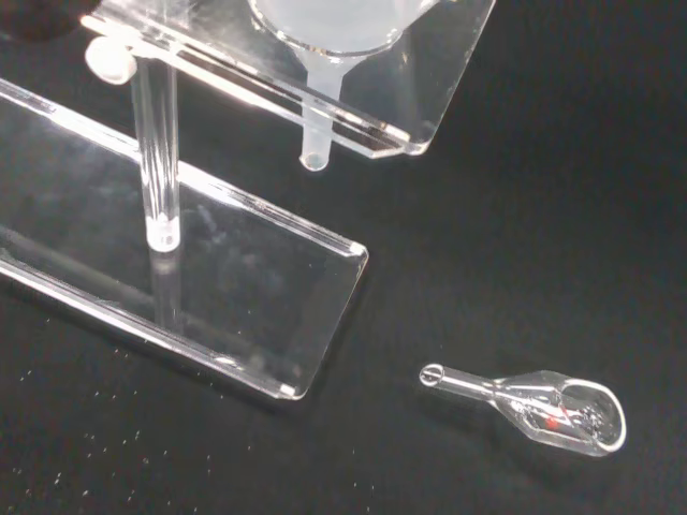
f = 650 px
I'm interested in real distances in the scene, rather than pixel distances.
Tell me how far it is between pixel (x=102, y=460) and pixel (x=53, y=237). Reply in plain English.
It comes to 0.115 meters.

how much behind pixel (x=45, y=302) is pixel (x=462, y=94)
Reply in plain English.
0.128 meters, approximately.

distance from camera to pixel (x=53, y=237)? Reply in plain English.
Roughly 0.331 meters.

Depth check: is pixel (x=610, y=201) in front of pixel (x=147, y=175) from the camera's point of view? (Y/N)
N

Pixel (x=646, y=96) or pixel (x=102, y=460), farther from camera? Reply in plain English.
Pixel (x=646, y=96) is deeper.

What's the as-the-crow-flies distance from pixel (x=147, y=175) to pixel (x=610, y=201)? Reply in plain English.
Looks like 0.291 meters.

